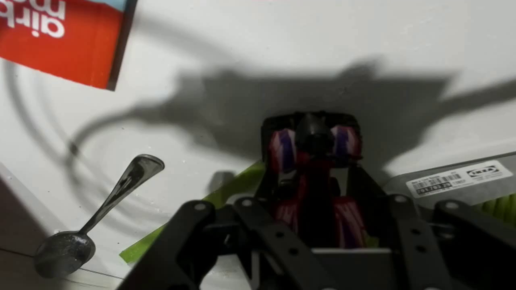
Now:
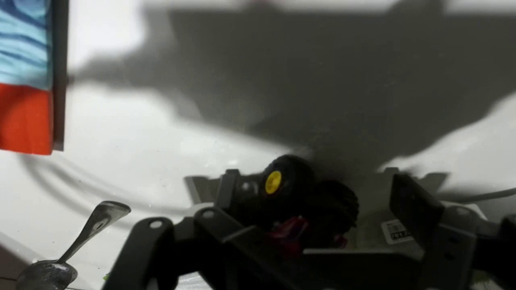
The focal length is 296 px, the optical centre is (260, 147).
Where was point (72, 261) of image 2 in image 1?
[93, 233]
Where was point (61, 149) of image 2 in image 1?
[113, 89]
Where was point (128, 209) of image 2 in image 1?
[162, 165]
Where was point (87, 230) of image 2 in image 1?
[118, 188]
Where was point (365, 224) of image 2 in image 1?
[390, 185]
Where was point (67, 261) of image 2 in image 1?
[89, 232]
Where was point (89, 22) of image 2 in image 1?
out of view
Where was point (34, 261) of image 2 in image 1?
[55, 231]
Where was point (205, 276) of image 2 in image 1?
on the gripper
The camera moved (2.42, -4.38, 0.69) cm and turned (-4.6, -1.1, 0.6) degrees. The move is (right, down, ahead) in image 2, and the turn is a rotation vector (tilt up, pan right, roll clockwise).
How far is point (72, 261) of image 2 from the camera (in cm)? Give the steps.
In image 1: (93, 233)
Lens distortion: small
Without the rotation = (93, 233) rotated by (4.6, 1.1, -0.6) degrees = (104, 209)
Shift in y = 209 - 261 = -52 px
Pixels from centre = 209 - 147 = 62 px
Depth = (focal length × move down - pixels from centre × move ahead) / shift = (296 × (-4.38) - 62 × 0.69) / (-52) = (-1296.48 - 42.78) / (-52) = -1339.26 / (-52) = 25.8 cm
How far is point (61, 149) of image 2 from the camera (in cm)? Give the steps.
In image 1: (113, 89)
Lens distortion: small
Without the rotation = (113, 89) rotated by (4.6, 1.1, -0.6) degrees = (117, 66)
Shift in y = 66 - 149 = -83 px
Pixels from centre = 66 - 147 = -81 px
Depth = (focal length × move down - pixels from centre × move ahead) / shift = (296 × (-4.38) - (-81) × 0.69) / (-83) = (-1296.48 - (-55.89)) / (-83) = -1240.59 / (-83) = 14.9 cm
